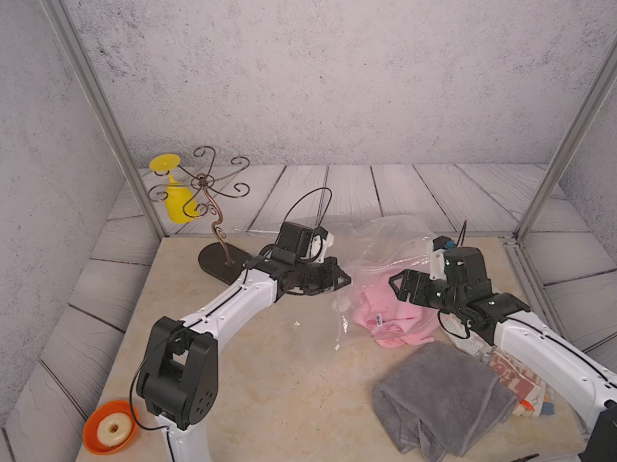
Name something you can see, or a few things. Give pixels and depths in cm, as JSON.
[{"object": "yellow plastic goblet", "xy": [179, 199], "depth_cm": 98.1}, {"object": "grey folded towel", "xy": [439, 403], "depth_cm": 83.4}, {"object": "brown wire jewellery stand", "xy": [204, 181], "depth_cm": 92.0}]
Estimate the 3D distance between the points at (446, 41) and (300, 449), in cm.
95.3
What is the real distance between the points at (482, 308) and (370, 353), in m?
0.416
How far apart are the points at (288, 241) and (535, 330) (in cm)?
43.2
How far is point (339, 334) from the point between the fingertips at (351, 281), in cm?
12.8
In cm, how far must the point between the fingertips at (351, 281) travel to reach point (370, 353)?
21.5
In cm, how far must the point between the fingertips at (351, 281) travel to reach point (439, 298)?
22.2
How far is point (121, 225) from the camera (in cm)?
103.9
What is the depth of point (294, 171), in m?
1.099
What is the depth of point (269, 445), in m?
0.826
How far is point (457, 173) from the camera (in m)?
1.104
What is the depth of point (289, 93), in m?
0.932
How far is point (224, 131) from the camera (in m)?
1.002
